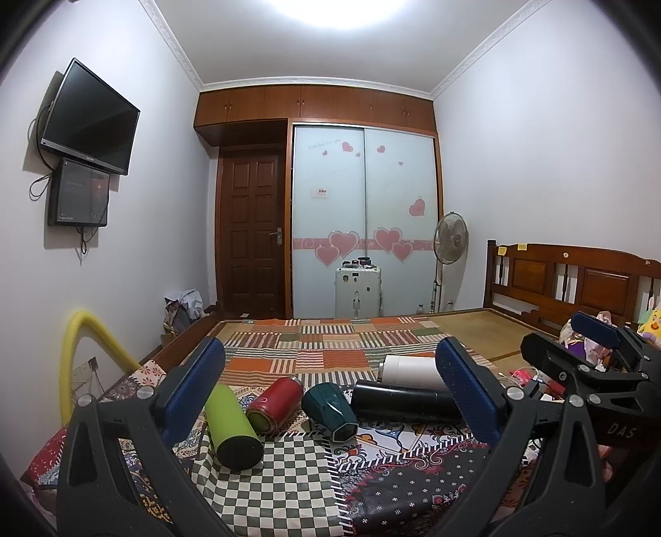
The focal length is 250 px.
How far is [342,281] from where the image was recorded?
79.13 inches

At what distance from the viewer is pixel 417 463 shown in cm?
25.2

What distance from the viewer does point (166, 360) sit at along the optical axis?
0.737 metres

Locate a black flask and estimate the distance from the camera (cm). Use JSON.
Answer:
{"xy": [404, 402], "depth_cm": 34.6}

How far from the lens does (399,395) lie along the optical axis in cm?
35.5

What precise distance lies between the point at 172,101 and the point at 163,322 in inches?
73.62

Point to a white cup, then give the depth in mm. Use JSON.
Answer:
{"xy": [409, 369], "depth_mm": 412}

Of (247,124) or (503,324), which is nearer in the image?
(503,324)

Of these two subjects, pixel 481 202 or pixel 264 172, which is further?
pixel 264 172

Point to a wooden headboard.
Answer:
[578,276]

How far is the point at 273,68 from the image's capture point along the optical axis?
1885 millimetres

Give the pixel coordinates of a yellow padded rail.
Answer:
(67, 358)

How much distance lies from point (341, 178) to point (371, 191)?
1.008 feet

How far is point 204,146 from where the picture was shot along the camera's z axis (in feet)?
7.992

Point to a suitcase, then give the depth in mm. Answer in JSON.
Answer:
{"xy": [357, 291], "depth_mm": 2003}

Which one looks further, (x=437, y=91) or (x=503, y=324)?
(x=437, y=91)

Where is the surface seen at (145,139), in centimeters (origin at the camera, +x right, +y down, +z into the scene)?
(-132.1, -89.5, 127.3)

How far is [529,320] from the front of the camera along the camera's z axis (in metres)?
1.213

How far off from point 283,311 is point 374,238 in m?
1.356

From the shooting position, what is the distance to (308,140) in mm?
2256

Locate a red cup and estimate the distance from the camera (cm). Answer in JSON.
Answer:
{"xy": [275, 402], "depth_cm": 35.4}

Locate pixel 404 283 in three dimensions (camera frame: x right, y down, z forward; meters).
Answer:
(0.725, 0.179, 2.438)

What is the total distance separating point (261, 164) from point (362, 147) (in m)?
1.234
